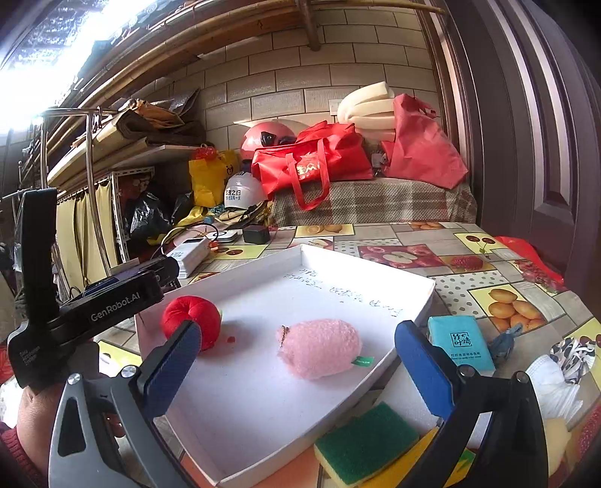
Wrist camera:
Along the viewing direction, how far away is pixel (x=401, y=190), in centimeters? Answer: 68.3 centimeters from the camera.
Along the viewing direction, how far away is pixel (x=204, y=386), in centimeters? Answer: 17.9 centimeters from the camera.
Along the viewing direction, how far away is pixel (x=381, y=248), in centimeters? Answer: 47.9 centimeters from the camera.
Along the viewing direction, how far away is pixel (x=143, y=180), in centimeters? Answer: 98.3 centimeters from the camera.
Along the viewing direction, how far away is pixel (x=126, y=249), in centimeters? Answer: 89.6 centimeters from the camera.
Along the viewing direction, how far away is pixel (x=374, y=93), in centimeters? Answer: 63.9 centimeters from the camera.
